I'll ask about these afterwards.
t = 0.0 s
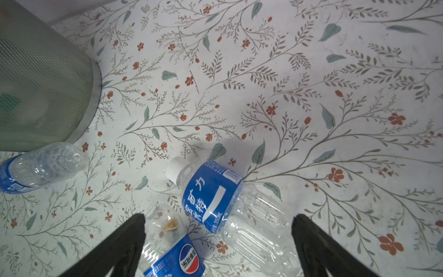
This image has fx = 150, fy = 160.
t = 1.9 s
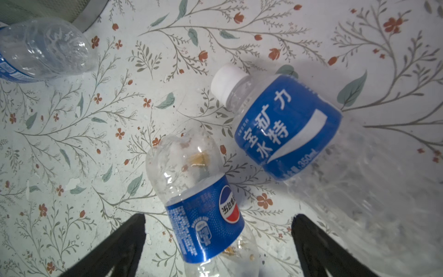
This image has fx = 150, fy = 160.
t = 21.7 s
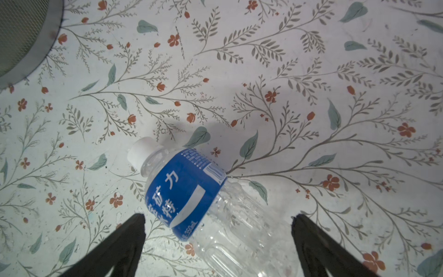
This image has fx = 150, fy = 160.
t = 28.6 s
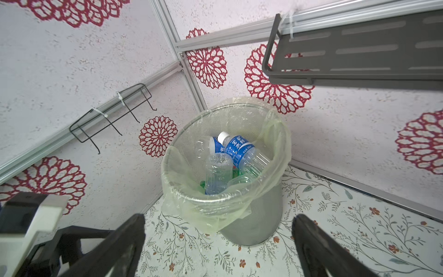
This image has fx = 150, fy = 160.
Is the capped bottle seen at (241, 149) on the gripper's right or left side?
Should be right.

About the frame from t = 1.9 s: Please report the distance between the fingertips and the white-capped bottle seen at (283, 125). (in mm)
68 mm away.

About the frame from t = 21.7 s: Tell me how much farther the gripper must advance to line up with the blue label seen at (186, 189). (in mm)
26 mm forward.

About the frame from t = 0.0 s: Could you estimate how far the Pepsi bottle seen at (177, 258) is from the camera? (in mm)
The Pepsi bottle seen at (177, 258) sits about 166 mm away.

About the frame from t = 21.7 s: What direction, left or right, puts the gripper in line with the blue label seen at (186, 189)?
Left, that's it.

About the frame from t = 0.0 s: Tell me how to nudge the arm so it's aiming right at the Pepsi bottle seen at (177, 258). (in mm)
Go 46 mm to the left and 96 mm down.

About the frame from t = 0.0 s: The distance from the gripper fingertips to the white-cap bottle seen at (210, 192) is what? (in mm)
About 63 mm.

